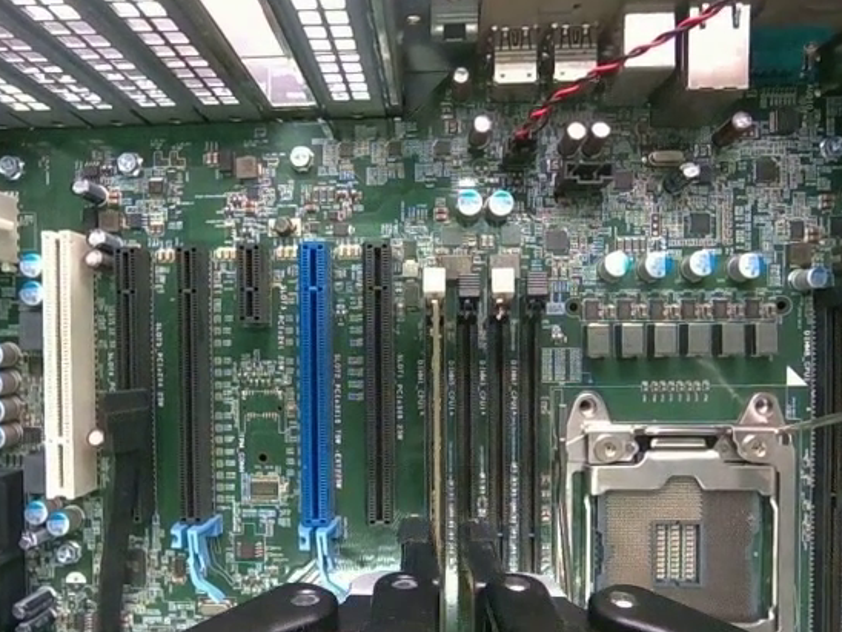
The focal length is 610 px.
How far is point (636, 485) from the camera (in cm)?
19.1
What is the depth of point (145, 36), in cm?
14.7
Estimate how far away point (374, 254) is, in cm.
19.1
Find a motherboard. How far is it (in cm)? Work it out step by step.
Position in the image: (381, 325)
Endpoints: (20, 399), (813, 362)
Size in pixels = sqrt((813 - 20)^2 + (399 - 362)^2) = 794 px
Real size ≈ 26.6 cm
Depth = focal length * real size / size in pixels = 610 * 26.6 / 794 = 20.4 cm
